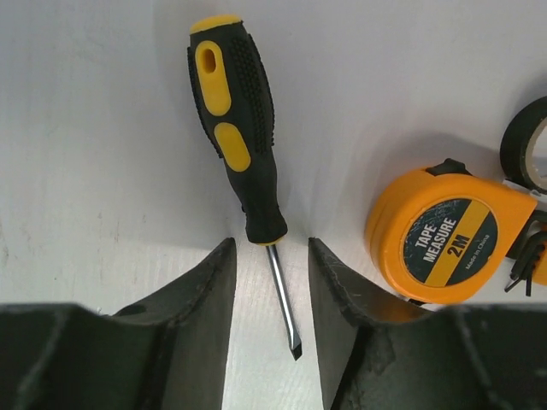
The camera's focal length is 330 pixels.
- If a loop walks image rows from top to bottom, which of the tape measure at [443, 225] or the black-and-yellow screwdriver at [231, 89] does it hit last? Return JSON.
- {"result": "the tape measure"}
- With y measured upward from the image's bottom edge, which of the black-and-yellow screwdriver at [231, 89] or the tape measure at [443, 225] comes first when sorting by y descending? Return JSON.
- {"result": "the black-and-yellow screwdriver"}
- To guide a person at the camera from the black-and-yellow screwdriver at [231, 89] to the tape measure at [443, 225], do I say go right or left? Return JSON.
- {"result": "right"}
- Someone named the side of the black-and-yellow screwdriver at [231, 89] that the tape measure at [443, 225] is on and got it wrong. Which side did they name, right or left? Return JSON.
- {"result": "left"}
